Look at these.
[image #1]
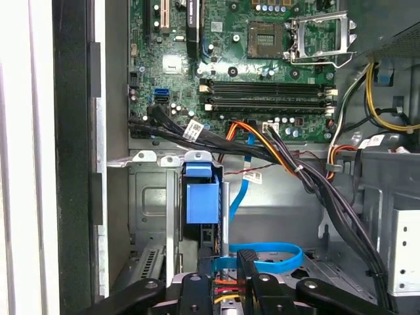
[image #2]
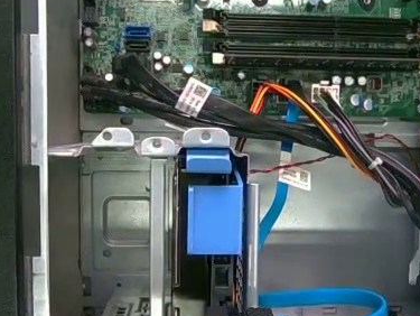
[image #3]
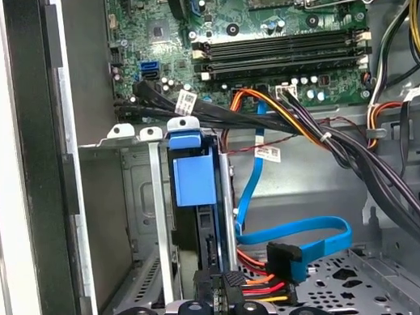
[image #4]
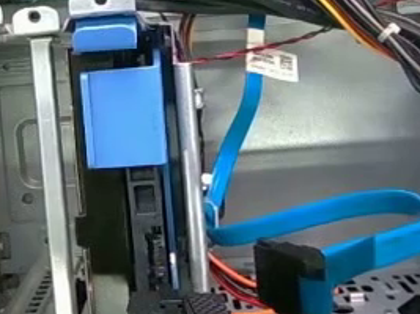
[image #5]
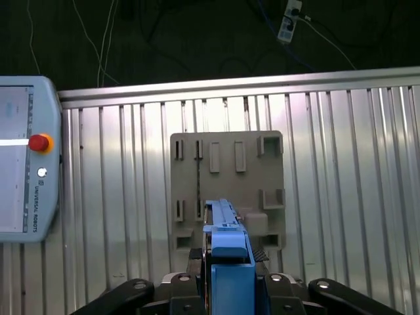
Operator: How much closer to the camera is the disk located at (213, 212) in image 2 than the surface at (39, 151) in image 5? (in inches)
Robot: 10.7 inches
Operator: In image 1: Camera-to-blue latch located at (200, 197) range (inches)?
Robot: 6.7 inches
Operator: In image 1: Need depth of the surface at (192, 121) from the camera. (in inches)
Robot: 9.2 inches
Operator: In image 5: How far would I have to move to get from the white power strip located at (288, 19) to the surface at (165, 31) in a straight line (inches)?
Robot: 25.6 inches
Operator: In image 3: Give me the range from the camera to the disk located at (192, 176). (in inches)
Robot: 6.8 inches
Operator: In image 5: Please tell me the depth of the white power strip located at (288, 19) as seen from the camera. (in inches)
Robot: 53.3 inches
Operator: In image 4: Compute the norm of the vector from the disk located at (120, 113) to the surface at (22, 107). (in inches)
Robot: 6.6 inches
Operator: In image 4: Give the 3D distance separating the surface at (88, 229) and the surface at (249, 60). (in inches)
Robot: 4.6 inches
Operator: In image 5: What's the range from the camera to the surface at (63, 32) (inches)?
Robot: 55.0 inches
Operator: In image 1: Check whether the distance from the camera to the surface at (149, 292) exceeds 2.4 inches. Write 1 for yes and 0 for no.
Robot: 1
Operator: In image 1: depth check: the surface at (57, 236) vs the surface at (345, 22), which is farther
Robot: the surface at (345, 22)
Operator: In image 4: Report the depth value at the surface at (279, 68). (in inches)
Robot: 10.4 inches
